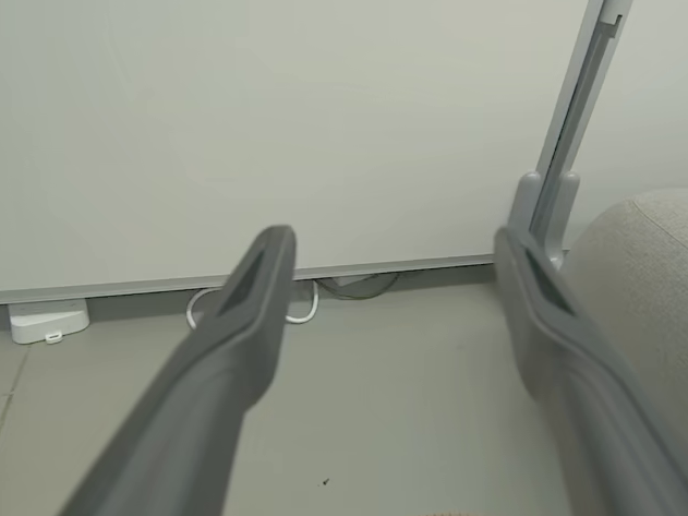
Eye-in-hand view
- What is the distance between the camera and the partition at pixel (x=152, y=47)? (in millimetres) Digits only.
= 597
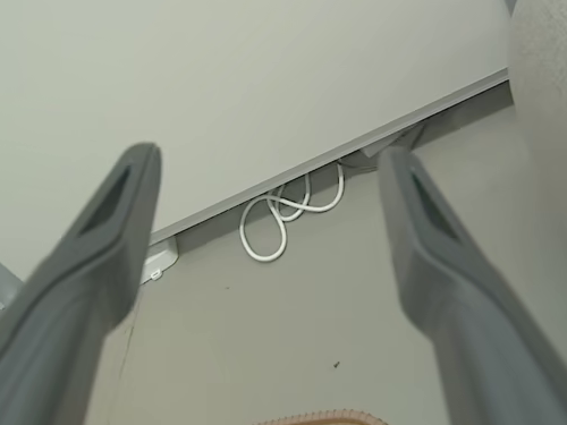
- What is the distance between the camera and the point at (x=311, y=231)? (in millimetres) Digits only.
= 867
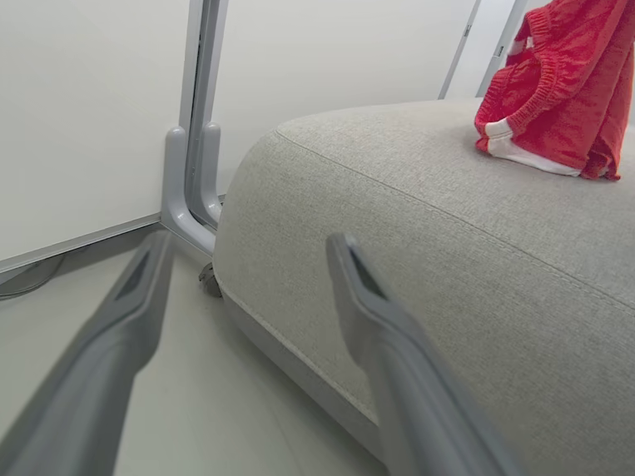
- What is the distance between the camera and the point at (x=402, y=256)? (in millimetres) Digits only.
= 359
